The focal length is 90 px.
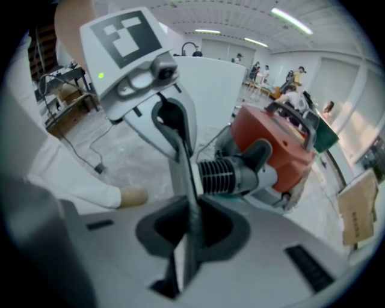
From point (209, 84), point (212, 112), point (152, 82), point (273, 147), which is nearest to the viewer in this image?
point (152, 82)

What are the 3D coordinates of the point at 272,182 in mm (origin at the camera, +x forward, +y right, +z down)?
(124, 135, 55)

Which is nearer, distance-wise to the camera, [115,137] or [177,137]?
[177,137]

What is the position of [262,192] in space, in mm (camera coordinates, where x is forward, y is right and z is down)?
(136, 126, 78)

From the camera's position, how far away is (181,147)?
129mm

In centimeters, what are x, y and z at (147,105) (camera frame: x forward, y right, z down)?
(9.5, -5.7, -5.6)

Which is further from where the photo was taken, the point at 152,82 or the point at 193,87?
the point at 193,87

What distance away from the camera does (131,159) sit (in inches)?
22.78

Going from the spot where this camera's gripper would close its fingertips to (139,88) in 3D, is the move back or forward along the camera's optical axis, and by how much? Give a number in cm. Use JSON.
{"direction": "back", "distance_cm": 2.5}

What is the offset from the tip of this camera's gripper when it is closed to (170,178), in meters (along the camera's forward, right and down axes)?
(0.419, -0.145, 0.114)

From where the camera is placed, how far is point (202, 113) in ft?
2.69

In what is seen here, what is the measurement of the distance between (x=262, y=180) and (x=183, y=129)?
147mm

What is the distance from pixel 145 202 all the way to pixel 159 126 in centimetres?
48.4

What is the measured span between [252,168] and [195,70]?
770 millimetres

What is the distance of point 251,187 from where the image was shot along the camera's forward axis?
0.399 feet

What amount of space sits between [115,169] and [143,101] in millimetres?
684

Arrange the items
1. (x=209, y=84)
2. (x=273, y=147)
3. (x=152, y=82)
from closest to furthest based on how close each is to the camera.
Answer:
(x=152, y=82) → (x=273, y=147) → (x=209, y=84)

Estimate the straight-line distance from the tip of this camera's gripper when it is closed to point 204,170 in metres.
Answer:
0.04

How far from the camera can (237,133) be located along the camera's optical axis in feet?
0.58

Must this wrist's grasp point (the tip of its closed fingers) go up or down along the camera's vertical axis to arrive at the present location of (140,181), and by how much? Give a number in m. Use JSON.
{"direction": "down", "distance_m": 0.137}

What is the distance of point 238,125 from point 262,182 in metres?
0.12

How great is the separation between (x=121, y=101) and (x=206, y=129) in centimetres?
83.1

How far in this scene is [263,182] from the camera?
0.12 meters

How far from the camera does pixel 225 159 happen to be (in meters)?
0.14

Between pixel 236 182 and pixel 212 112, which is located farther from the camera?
pixel 212 112

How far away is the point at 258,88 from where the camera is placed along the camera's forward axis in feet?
5.94

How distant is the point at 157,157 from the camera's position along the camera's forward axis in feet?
2.01
